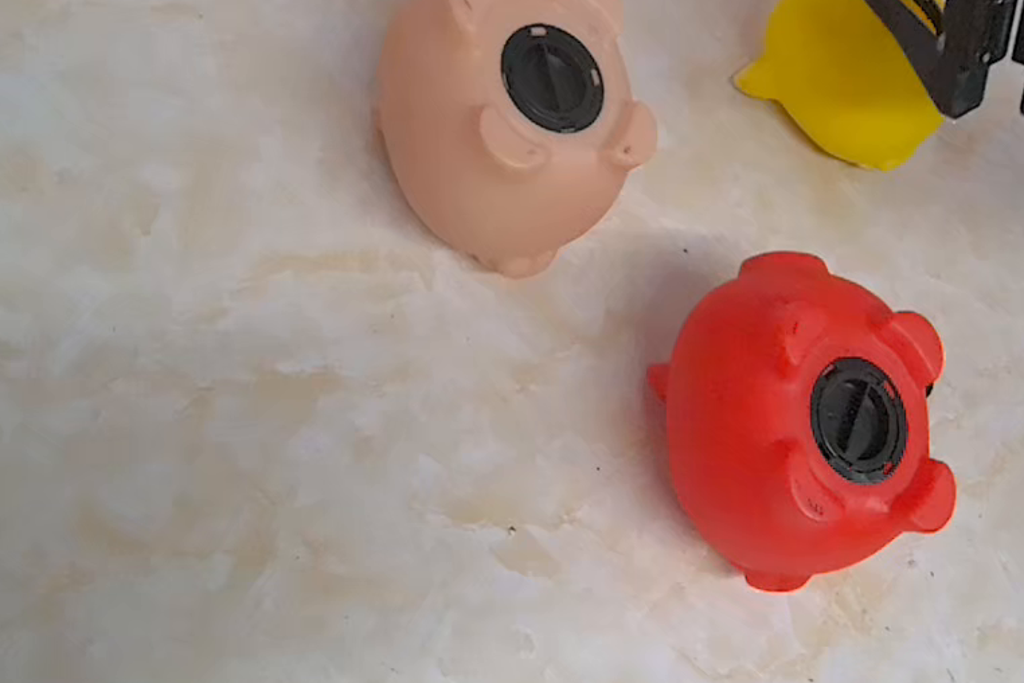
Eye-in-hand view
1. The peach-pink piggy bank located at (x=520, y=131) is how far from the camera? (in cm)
33.0 centimeters
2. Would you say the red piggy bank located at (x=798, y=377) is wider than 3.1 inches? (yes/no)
Yes
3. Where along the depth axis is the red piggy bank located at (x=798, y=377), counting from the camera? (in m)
0.321 meters
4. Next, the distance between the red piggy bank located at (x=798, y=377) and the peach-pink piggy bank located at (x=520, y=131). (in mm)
130 millimeters
